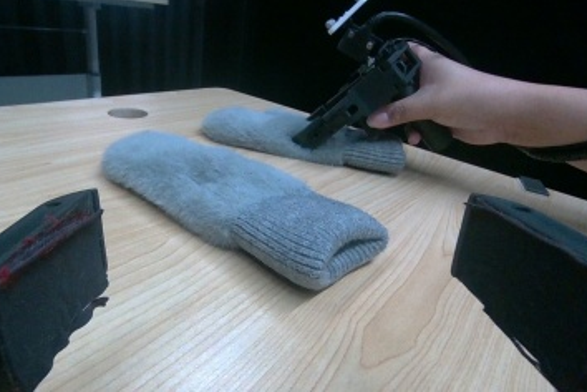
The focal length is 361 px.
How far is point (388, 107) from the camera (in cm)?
33.7
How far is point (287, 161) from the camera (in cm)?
37.1
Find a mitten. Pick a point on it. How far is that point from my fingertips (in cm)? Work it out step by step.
Where the fingertips would meet: pixel (276, 216), depth: about 11.4 cm
Mitten: pixel (259, 125), depth: about 38.4 cm
Ahead = object depth - fingertip depth = 38.4 - 11.4 = 27.0 cm
Right of the fingertips: about 0.5 cm
Down from the fingertips: about -7.9 cm
Distance = sqrt(ahead^2 + right^2 + down^2) = sqrt(27.0^2 + 0.5^2 + (-7.9)^2) = 28.1 cm
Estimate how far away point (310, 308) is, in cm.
18.6
